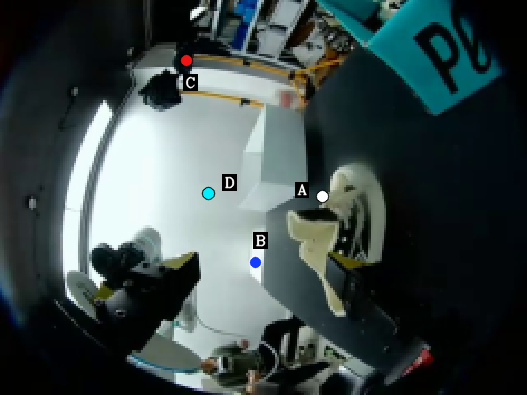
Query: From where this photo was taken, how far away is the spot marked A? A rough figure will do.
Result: 41 cm
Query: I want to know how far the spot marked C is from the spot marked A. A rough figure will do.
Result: 205 cm
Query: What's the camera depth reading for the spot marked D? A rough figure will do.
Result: 164 cm
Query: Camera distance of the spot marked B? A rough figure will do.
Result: 147 cm
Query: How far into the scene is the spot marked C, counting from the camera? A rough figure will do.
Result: 135 cm
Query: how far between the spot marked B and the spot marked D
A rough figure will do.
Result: 79 cm
